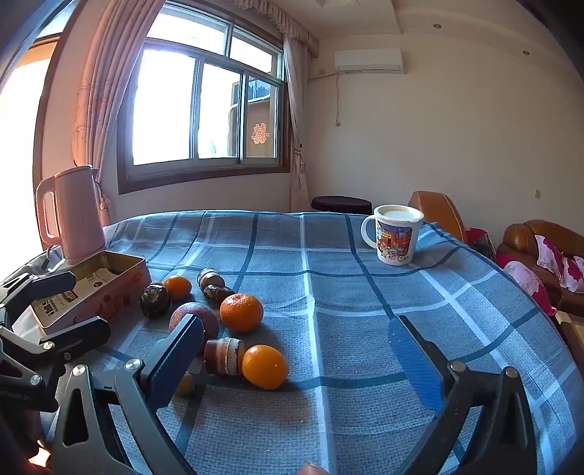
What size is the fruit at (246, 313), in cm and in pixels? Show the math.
Physical size ~ 4.7 cm
Edge pixels: (219, 313), (263, 313)
Size in the image = 263 - 219 = 44 px
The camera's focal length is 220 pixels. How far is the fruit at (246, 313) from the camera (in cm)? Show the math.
Depth = focal length * physical size / size in the image = 220 * 4.7 / 44 = 23.5 cm
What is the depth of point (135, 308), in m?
0.25
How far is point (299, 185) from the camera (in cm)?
246.0
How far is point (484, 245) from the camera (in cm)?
110.5
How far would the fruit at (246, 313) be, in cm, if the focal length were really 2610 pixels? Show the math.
Depth = focal length * physical size / size in the image = 2610 * 4.7 / 44 = 278.8 cm
